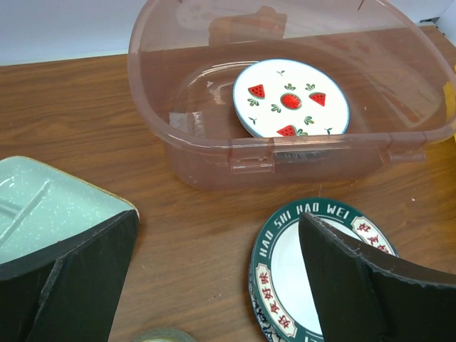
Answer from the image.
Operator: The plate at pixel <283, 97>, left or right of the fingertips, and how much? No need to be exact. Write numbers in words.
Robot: ten centimetres to the right
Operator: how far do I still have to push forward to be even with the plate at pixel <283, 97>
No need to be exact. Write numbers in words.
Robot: thirty-five centimetres
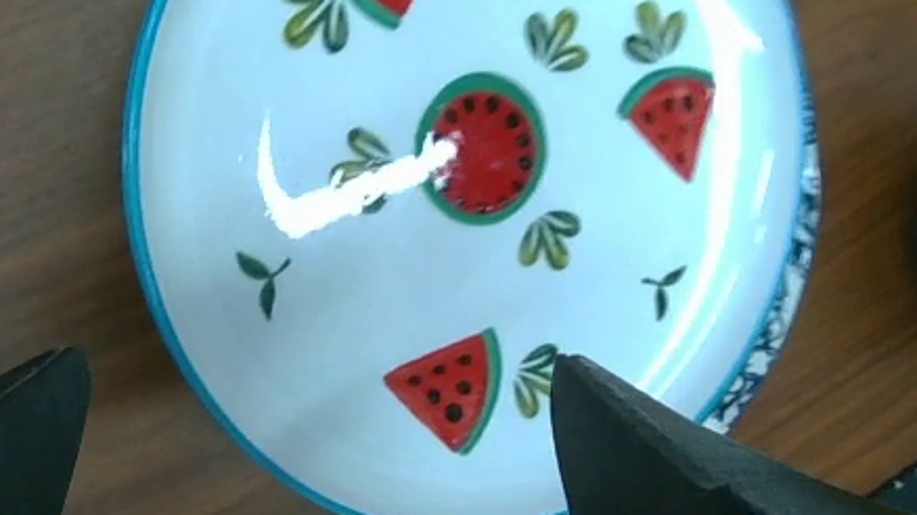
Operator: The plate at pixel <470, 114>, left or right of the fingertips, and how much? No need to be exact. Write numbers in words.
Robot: four centimetres to the right
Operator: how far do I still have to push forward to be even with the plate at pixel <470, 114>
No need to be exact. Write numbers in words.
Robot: nine centimetres
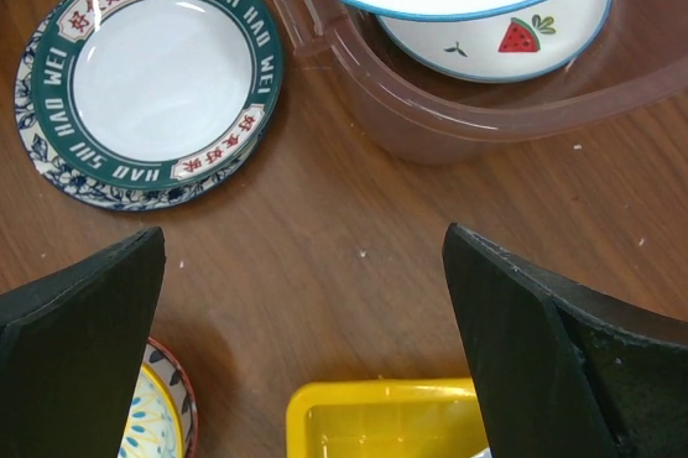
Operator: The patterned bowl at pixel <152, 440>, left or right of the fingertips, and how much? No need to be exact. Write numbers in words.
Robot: ten centimetres to the left
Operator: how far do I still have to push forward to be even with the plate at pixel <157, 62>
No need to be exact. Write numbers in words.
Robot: twenty-five centimetres
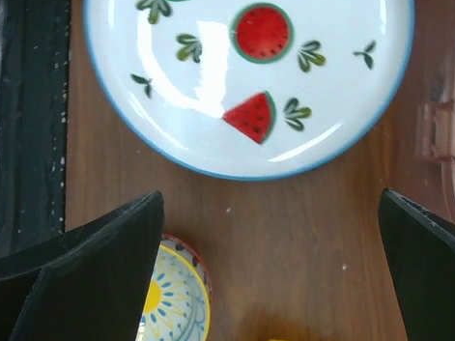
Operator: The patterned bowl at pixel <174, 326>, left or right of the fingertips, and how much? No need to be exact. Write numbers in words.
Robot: eight centimetres to the left
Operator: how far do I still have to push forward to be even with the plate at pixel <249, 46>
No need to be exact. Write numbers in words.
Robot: fourteen centimetres
